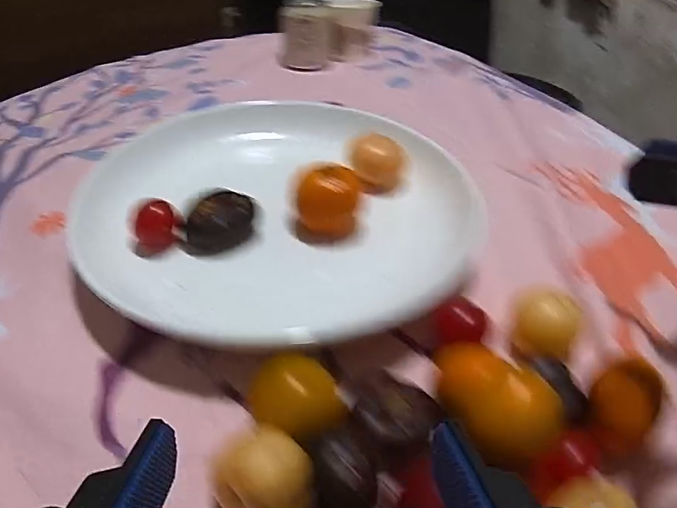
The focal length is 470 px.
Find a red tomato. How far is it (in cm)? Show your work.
Location: (155, 220)
Endpoints: (133, 231), (180, 220)
Size in the image = √((180 − 133)² + (231 − 220)²) = 48 px
Physical size ≈ 2.9 cm
Depth = focal length × physical size ÷ size in the image = 470 × 2.9 ÷ 48 = 28.4 cm
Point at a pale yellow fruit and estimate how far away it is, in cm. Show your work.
Location: (379, 157)
Endpoints: (357, 138), (401, 182)
Size in the image = √((401 − 357)² + (182 − 138)²) = 62 px
Physical size ≈ 4.4 cm
Depth = focal length × physical size ÷ size in the image = 470 × 4.4 ÷ 62 = 33.4 cm
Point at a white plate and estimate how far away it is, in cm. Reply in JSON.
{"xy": [271, 280], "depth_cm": 26.2}
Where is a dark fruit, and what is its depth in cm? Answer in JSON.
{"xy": [219, 220], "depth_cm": 26.6}
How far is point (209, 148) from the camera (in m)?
0.353
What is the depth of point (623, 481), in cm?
17.1
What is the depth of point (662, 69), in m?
1.008
